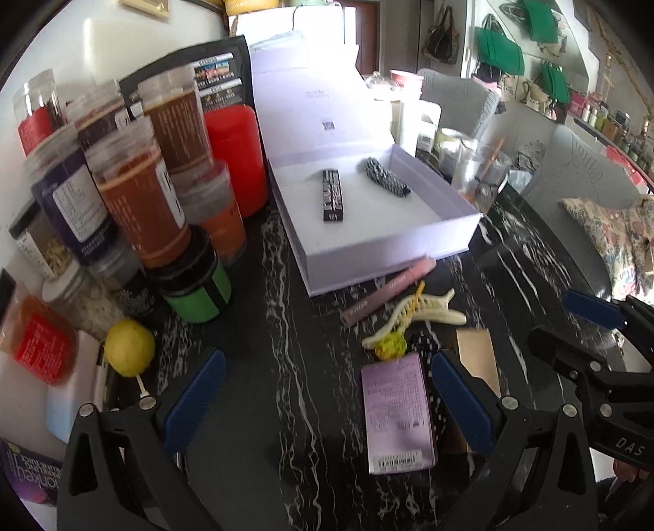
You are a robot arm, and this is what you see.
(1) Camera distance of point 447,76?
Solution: 24.4 inches.
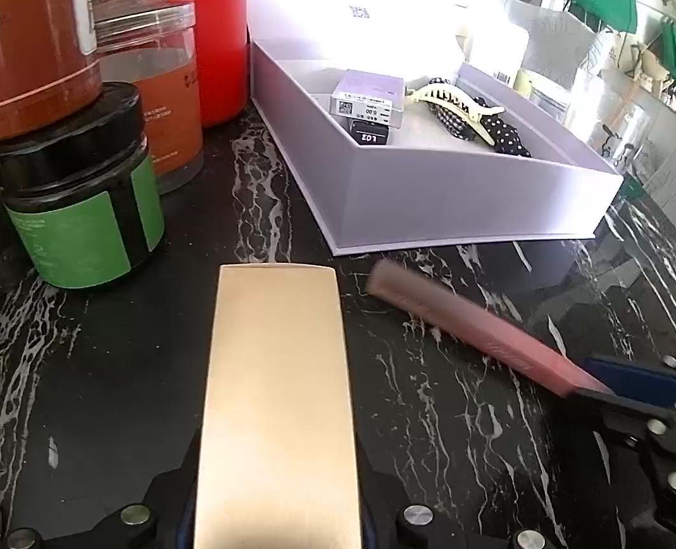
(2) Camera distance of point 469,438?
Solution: 5.2 inches.
